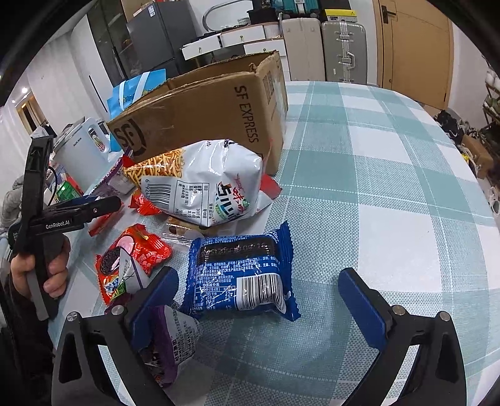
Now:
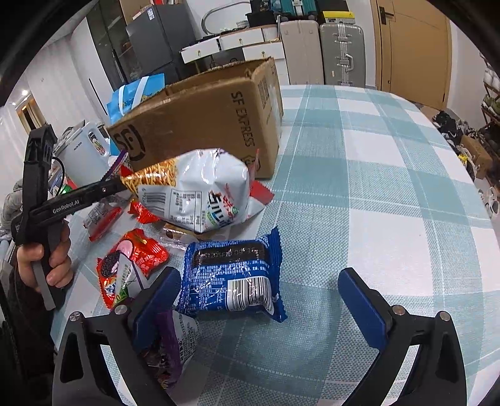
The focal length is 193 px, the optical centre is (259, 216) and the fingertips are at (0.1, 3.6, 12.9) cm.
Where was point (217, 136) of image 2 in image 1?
[220, 131]
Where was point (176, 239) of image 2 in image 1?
[179, 235]
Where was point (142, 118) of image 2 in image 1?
[143, 113]
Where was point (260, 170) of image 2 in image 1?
[268, 163]
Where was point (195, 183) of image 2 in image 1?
[203, 174]
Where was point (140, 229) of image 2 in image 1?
[142, 225]
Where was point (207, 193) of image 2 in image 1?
[216, 185]
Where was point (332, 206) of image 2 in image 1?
[341, 201]
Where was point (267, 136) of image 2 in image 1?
[272, 132]
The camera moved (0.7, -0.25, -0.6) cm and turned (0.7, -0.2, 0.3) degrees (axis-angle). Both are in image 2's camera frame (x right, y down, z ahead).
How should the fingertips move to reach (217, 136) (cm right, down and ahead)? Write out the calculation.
Match in image 1: (220, 131)
Lens distortion: small
Without the rotation = (220, 131) rotated by (-0.7, 0.2, -0.3) degrees = (220, 134)
Shift in x = 220 - 217 = 3 px, too small to triangulate
Depth by eye ≈ 16.9 cm
Right of the camera ≈ -4.0 cm
Down from the camera ≈ -7.5 cm
Offset = (right, down, depth) - fingertips = (-4.0, -7.5, 16.9) - (0.1, 3.6, 12.9) = (-4.1, -11.1, 4.0) cm
Between the fingers? no
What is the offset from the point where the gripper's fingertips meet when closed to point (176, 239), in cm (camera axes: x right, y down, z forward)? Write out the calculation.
Match in image 1: (179, 235)
Lens distortion: small
Without the rotation = (179, 235) rotated by (-0.7, 0.2, -0.3) degrees = (180, 238)
Shift in x = 180 - 176 = 4 px, too small to triangulate
Depth by eye ≈ 16.5 cm
Right of the camera ≈ -7.7 cm
Down from the camera ≈ 2.2 cm
Offset = (right, down, depth) - fingertips = (-7.7, 2.2, 16.5) - (0.1, 3.6, 12.9) = (-7.8, -1.4, 3.6) cm
Between the fingers? no
